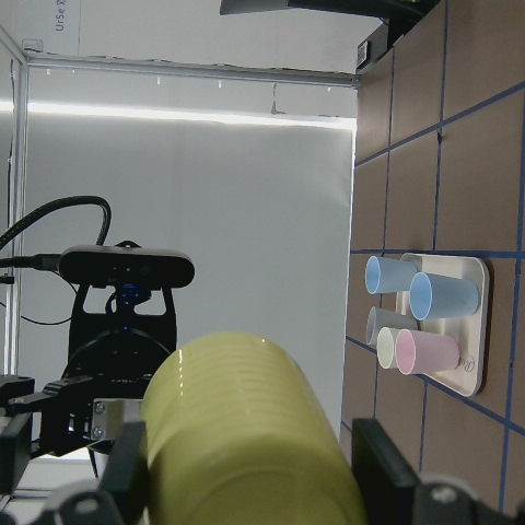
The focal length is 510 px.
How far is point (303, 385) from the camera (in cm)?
16.0
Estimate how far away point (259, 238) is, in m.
2.418
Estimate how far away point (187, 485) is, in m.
0.118
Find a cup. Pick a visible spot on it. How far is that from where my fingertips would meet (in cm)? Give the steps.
Where the fingertips would meet: pixel (249, 445), depth ≈ 16.0 cm
Cup: pixel (422, 352), depth ≈ 82.6 cm
Ahead = object depth - fingertip depth = 82.6 - 16.0 = 66.6 cm
Right of the fingertips ≈ 33.0 cm
Down from the fingertips ≈ 8.9 cm
Distance = √(ahead² + right² + down²) = √(66.6² + 33.0² + 8.9²) = 74.9 cm
